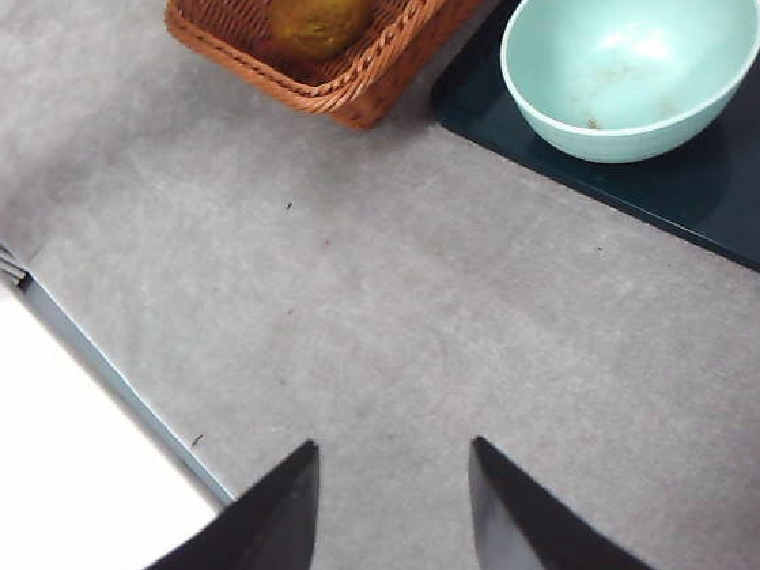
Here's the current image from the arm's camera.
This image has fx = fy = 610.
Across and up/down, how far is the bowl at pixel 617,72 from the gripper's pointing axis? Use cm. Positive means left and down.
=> [-13.0, -7.2]
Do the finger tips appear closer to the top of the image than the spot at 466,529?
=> yes
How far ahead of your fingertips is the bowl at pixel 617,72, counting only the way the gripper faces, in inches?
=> 10.9
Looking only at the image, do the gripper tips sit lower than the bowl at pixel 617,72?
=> yes
